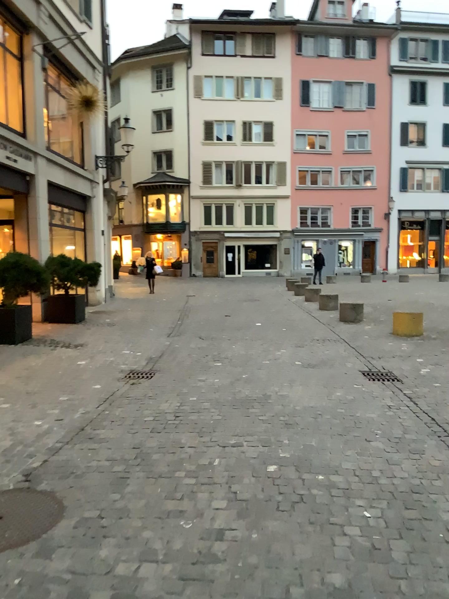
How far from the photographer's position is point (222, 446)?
12.3 feet

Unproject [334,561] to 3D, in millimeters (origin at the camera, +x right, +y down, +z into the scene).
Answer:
(503, 1219, 2268)

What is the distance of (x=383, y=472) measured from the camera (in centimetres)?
326

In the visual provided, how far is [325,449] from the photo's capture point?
144 inches

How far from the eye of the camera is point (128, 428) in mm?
4250

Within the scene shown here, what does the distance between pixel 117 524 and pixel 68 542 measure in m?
0.27

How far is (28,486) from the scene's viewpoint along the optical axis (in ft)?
10.5

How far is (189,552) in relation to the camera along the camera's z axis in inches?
93.2

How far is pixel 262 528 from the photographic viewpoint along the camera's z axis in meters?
2.56

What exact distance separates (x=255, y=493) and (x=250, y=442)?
0.87 m

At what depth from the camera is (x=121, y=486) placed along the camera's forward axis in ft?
10.2

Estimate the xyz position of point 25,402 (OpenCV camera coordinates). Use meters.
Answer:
(-1.97, 1.09, 4.97)

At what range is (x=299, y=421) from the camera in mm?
4324

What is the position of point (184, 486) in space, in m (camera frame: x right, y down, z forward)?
(-0.24, 1.20, 3.09)
